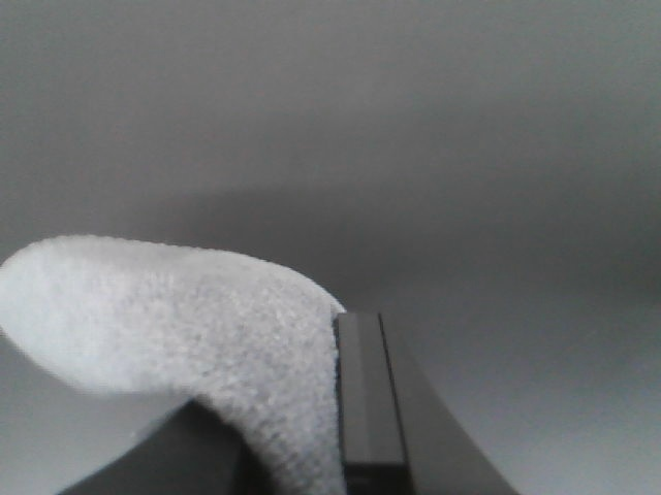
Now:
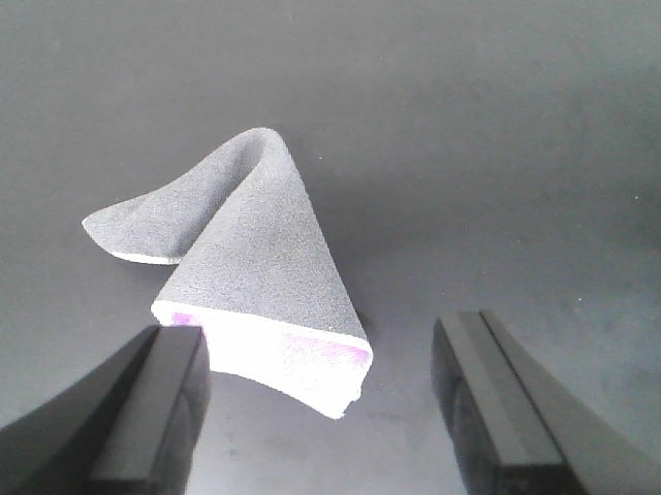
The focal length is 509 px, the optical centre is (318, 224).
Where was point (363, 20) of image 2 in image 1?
[365, 32]
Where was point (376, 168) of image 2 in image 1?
[374, 187]
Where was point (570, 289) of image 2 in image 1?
[579, 326]
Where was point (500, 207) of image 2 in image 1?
[505, 235]
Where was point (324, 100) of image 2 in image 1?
[322, 112]
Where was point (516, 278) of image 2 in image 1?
[522, 312]
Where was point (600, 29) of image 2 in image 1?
[610, 56]
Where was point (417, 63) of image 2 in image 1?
[421, 79]
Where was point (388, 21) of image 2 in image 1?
[392, 34]
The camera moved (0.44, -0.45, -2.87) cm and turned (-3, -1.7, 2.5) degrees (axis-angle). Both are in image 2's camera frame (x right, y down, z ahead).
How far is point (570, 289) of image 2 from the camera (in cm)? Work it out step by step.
In image 1: (579, 326)
Lens distortion: small
Corrected for the turn = (579, 326) rotated by (3, 1.7, -2.5) degrees = (600, 288)
Disparity in x = 600 − 570 = 30 px
Pixels from centre = 600 − 318 = 282 px
Depth = (focal length × move right − pixels from centre × move ahead) ÷ disparity = (509 × 0.44 − 282 × (-2.87)) ÷ 30 = (223.96 − (-809.34)) ÷ 30 = 1033.3 ÷ 30 = 34.4 cm
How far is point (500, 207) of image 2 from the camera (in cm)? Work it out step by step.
In image 1: (505, 235)
Lens distortion: small
Corrected for the turn = (505, 235) rotated by (3, 1.7, -2.5) degrees = (522, 200)
Disparity in x = 522 − 500 = 22 px
Pixels from centre = 522 − 318 = 204 px
Depth = (focal length × move right − pixels from centre × move ahead) ÷ disparity = (509 × 0.44 − 204 × (-2.87)) ÷ 22 = (223.96 − (-585.48)) ÷ 22 = 809.44 ÷ 22 = 36.8 cm
